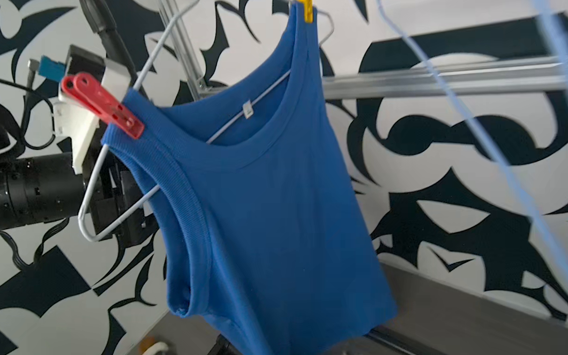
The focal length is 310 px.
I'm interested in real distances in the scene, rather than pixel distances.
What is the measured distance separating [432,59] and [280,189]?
300 mm

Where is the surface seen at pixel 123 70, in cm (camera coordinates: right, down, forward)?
(-13.5, -8.3, 25.6)

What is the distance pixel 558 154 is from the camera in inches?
17.82

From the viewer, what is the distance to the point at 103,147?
24.4 cm

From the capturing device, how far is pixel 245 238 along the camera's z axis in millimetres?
365

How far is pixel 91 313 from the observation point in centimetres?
71.0

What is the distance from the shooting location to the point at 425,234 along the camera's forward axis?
65.2 centimetres

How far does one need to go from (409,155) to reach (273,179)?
32.5cm

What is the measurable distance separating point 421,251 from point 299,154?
1.405ft

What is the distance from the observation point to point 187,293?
1.101 ft

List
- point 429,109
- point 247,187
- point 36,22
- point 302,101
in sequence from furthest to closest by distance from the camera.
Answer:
1. point 36,22
2. point 429,109
3. point 302,101
4. point 247,187

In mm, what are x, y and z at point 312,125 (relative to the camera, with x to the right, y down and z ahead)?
(33, -60, 395)

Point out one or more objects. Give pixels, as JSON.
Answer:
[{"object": "white wire hanger", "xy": [84, 210]}]

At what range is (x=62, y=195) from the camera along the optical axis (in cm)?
26.5

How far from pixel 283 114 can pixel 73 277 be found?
0.632 metres

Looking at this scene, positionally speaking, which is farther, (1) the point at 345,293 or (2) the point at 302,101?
(1) the point at 345,293

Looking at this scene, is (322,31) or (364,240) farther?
(322,31)

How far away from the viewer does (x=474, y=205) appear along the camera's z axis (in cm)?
56.2
